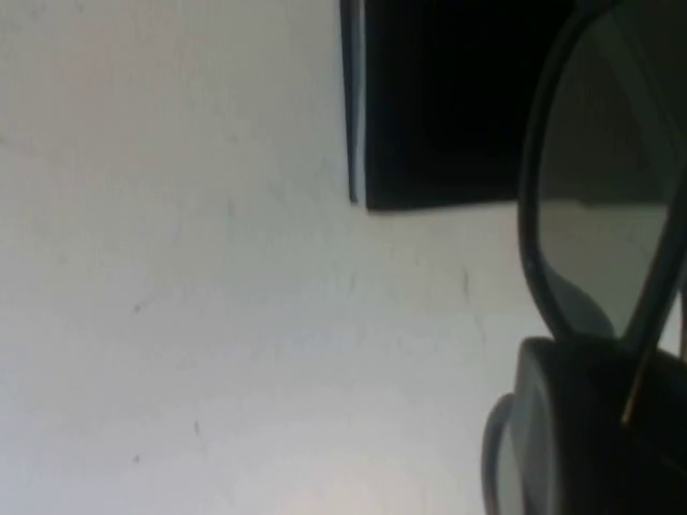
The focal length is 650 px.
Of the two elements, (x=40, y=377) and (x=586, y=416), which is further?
(x=40, y=377)

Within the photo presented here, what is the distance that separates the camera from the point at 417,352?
237 millimetres

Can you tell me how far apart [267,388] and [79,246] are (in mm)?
81

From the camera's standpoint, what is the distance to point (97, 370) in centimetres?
22.6

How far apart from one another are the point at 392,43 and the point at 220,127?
0.061 m

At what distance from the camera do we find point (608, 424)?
0.281ft

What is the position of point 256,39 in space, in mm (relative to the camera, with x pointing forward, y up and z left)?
(210, 75, 27)

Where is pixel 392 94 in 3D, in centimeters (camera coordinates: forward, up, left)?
(21.0, 5.7, -1.6)

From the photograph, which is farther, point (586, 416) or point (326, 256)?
point (326, 256)

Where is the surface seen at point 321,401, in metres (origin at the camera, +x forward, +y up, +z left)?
(0.238, -0.048, 0.007)

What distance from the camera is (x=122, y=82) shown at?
210 mm

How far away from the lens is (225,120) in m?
0.215

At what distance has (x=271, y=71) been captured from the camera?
0.697 ft

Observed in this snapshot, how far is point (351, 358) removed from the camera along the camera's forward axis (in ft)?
0.772

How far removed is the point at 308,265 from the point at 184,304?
0.045 m

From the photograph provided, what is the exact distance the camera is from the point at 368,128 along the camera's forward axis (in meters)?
0.215

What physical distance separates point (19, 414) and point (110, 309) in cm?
4.9

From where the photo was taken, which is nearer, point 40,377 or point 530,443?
point 530,443

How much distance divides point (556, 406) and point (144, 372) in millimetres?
170

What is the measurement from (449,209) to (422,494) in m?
0.108

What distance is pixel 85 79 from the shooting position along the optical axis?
20.9cm
